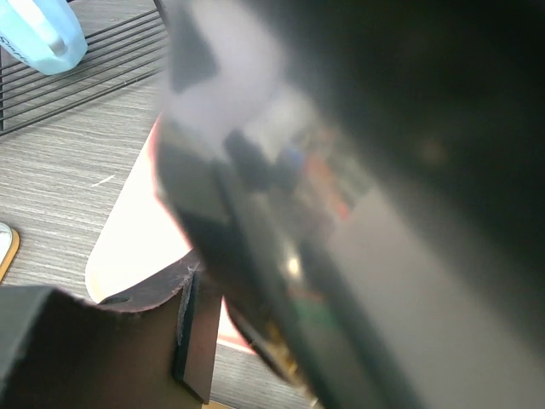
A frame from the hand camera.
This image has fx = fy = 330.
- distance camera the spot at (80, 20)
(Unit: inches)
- 16.8 in
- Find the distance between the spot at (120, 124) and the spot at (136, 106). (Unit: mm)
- 27 mm
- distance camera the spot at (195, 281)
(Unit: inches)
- 3.6 in
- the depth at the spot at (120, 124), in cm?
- 35.2 cm
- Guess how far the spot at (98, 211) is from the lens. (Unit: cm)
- 31.2 cm
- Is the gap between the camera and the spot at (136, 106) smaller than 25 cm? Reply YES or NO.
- NO
